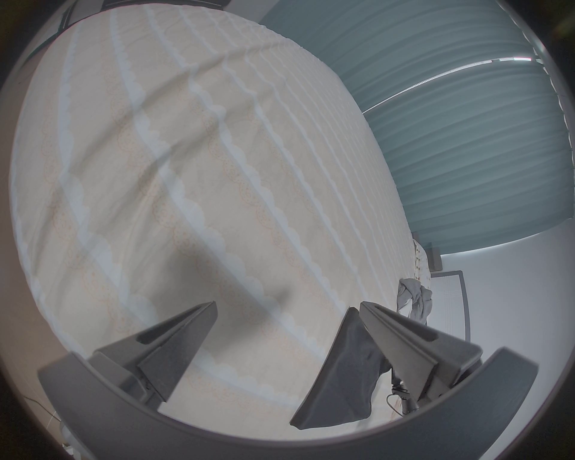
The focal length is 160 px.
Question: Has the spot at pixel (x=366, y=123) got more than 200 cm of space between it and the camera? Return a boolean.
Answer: False

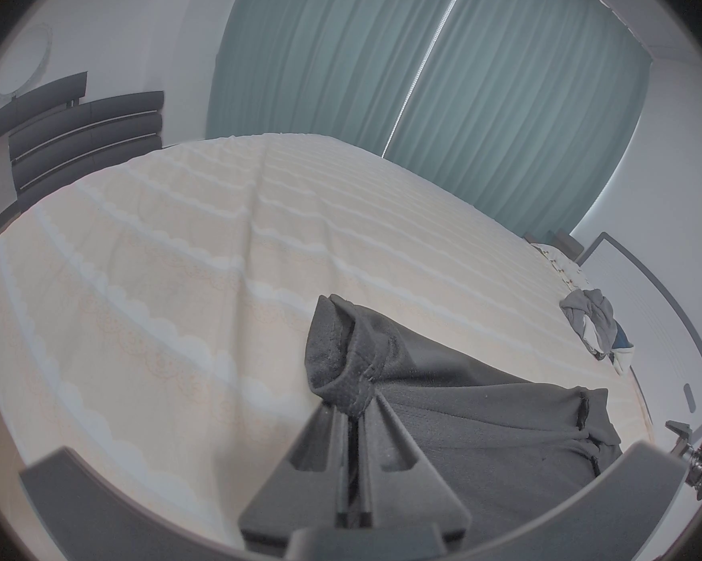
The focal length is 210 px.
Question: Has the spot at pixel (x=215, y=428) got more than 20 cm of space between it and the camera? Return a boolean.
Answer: False

